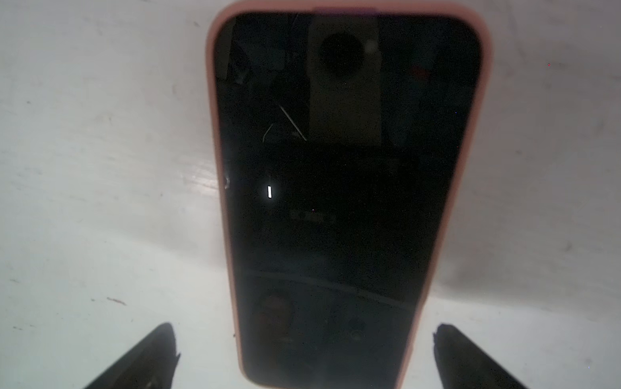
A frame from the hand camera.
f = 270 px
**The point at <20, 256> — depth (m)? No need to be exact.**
0.13m.

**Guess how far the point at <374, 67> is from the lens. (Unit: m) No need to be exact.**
0.07m.

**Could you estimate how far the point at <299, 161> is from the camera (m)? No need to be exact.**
0.09m.

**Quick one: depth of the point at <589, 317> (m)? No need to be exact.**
0.11m.

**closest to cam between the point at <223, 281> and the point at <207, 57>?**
The point at <207, 57>.

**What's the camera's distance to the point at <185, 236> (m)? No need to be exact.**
0.11m.

